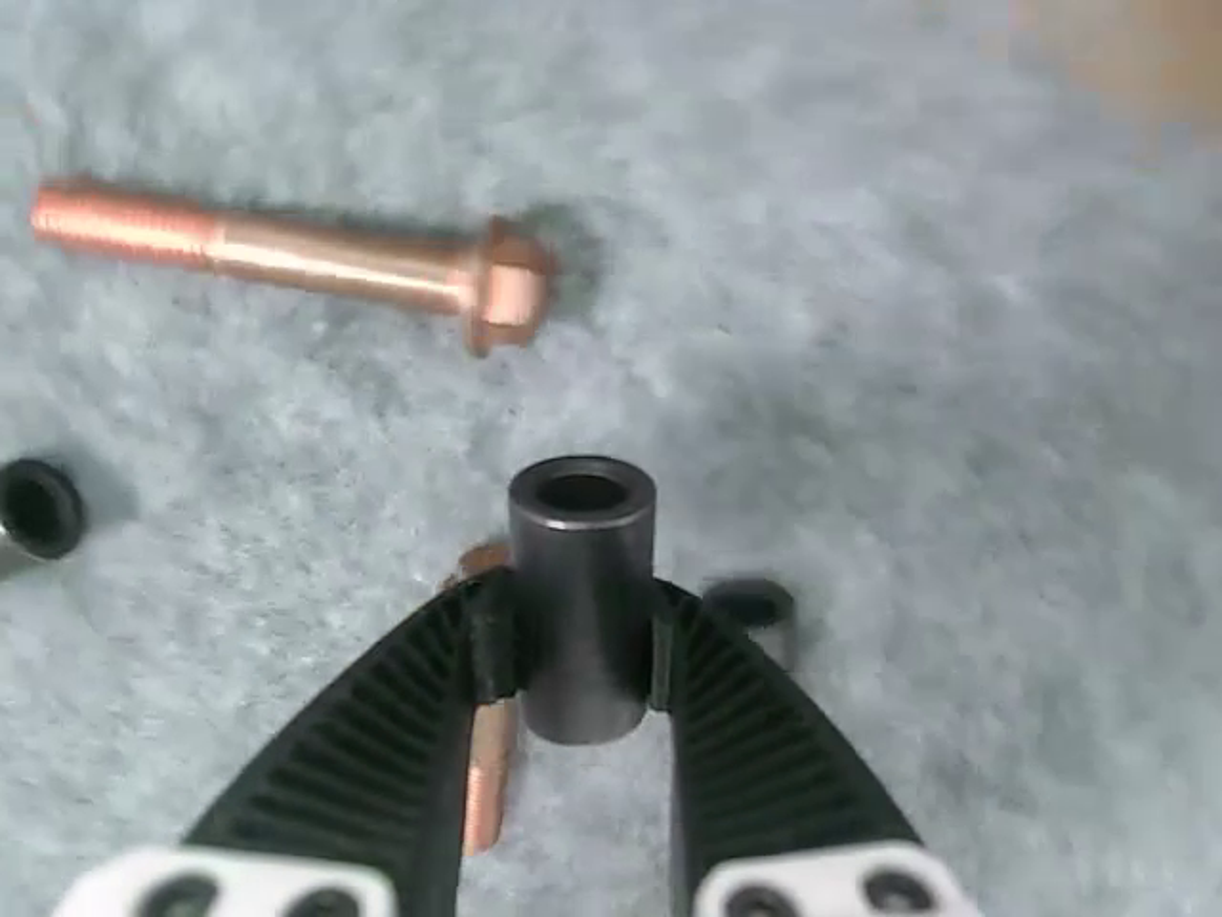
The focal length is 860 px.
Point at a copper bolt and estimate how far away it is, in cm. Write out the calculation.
Position in the image: (287, 255)
Opposite edges: (58, 177), (549, 302)
Size in the image = sqrt((549 - 58)**2 + (302 - 177)**2) = 507 px
Real size ~ 7.6 cm
Distance = focal length * real size / size in the image = 860 * 7.6 / 507 = 12.9 cm
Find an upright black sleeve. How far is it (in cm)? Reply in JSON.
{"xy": [585, 574], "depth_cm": 11.1}
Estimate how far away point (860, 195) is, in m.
0.13
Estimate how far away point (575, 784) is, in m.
0.18
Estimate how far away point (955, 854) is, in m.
0.19
